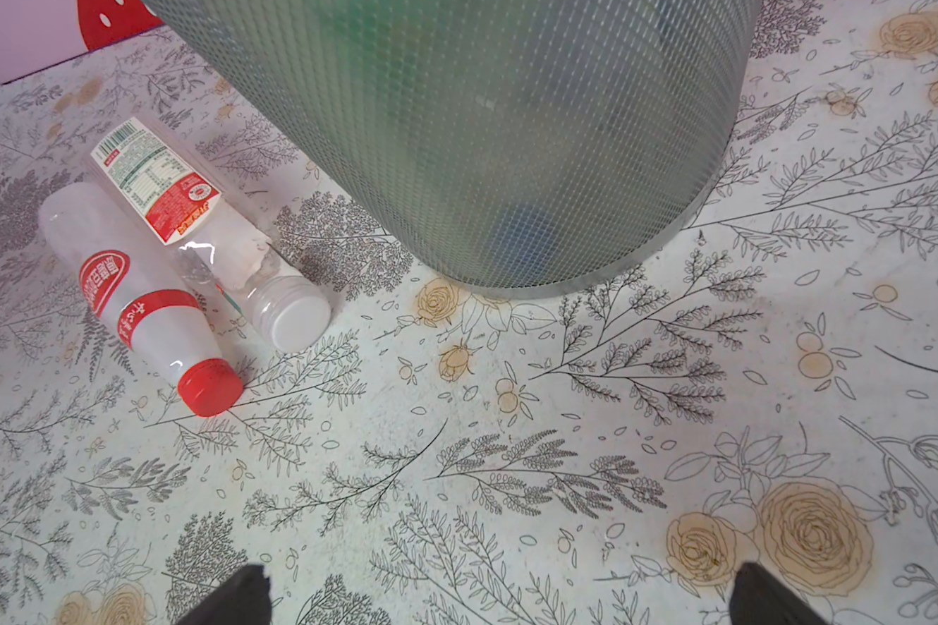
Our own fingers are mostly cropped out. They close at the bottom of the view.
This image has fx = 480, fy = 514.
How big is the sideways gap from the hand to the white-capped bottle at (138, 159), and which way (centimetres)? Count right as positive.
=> -23.3
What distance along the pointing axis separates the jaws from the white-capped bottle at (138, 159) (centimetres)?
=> 26.4
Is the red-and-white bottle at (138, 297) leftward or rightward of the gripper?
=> left
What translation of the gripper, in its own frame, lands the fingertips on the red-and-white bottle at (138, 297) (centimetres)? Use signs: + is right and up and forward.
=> -22.3, -3.3, 21.3
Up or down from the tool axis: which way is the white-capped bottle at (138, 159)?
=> up
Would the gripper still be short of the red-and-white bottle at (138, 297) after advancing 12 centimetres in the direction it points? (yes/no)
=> Yes
